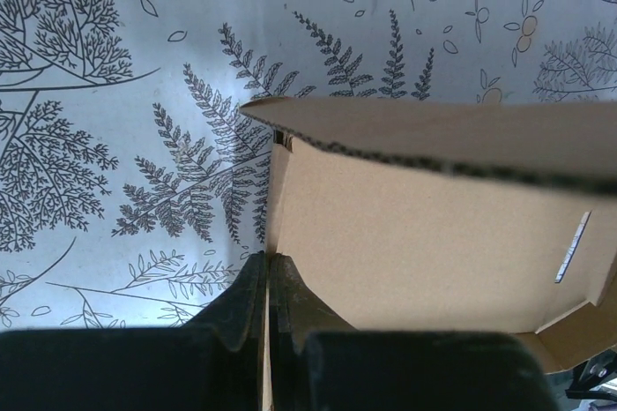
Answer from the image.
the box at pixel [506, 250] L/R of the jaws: right
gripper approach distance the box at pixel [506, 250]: 48 millimetres
